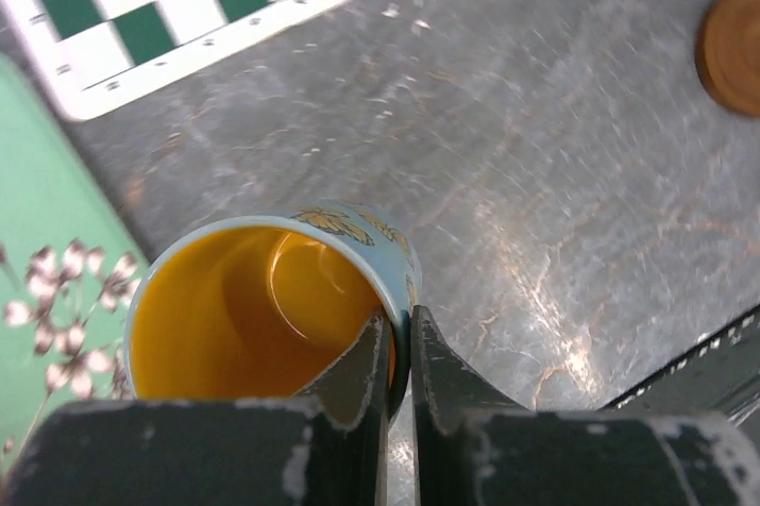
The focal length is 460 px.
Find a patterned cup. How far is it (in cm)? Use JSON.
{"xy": [258, 297], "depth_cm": 17.9}
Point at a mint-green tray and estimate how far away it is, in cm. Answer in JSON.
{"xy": [33, 361], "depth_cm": 32.6}
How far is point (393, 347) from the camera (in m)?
0.103
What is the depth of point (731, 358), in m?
0.377
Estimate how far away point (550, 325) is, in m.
0.363
